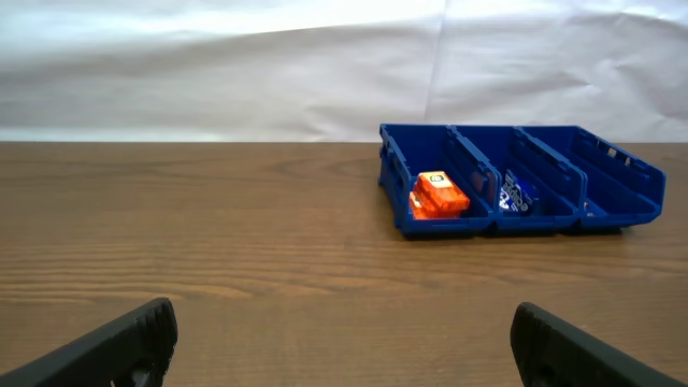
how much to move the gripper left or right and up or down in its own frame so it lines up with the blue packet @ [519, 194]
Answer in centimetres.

right: 20.3 centimetres and down: 11.4 centimetres

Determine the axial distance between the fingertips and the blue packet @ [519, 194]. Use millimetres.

321 millimetres

